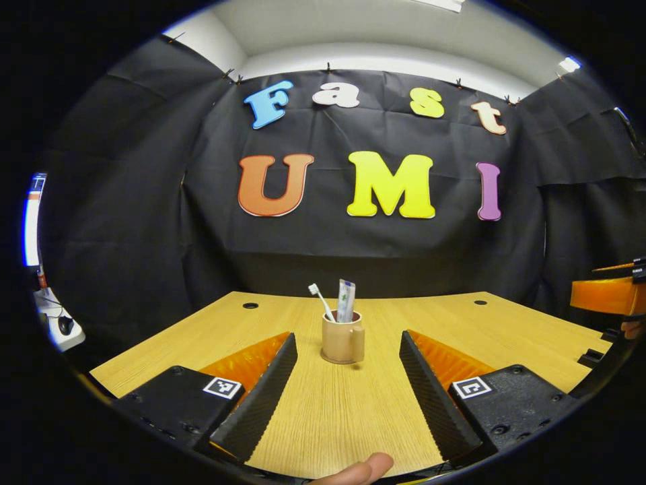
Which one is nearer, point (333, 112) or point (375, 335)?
point (375, 335)

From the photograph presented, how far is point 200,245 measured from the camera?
71.8 centimetres

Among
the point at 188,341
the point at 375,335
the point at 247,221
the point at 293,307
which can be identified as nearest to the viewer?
the point at 188,341

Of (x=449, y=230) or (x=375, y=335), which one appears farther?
(x=449, y=230)

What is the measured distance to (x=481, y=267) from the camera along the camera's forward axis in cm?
71.7

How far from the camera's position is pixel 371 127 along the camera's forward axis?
0.756 meters

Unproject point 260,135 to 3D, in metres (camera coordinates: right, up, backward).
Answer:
(-0.274, 0.499, -0.770)

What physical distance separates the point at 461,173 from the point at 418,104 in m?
0.441

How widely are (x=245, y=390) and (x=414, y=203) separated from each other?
2.646 ft

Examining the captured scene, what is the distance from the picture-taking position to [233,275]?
751 millimetres

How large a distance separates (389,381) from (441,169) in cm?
84.8

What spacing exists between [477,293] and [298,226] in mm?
804

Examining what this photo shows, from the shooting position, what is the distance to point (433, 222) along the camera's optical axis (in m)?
0.735

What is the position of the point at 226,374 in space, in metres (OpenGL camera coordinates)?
(-0.054, -0.077, -0.085)

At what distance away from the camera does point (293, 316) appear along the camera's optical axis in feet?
1.840

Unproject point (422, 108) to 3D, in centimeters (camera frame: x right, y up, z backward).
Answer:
(43.7, 72.8, -74.3)

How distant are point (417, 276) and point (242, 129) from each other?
998 mm

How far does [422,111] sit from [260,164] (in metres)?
0.768

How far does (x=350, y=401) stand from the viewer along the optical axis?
22.6 centimetres

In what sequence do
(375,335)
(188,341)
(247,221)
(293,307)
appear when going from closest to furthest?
(188,341), (375,335), (293,307), (247,221)

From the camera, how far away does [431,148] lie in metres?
0.742

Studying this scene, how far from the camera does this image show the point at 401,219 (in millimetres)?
744

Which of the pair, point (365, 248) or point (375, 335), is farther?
point (365, 248)
